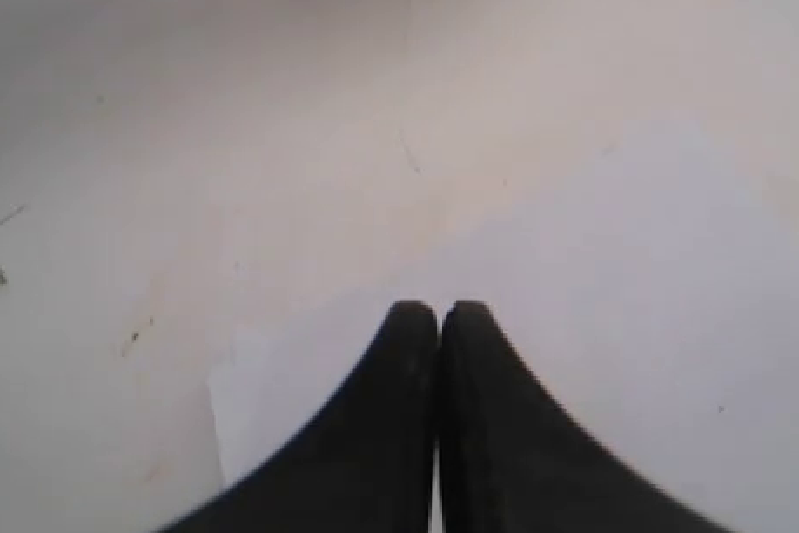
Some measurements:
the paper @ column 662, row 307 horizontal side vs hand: right
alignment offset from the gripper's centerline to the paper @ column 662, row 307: 8.6 cm right, 8.4 cm down
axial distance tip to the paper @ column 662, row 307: 17.5 cm
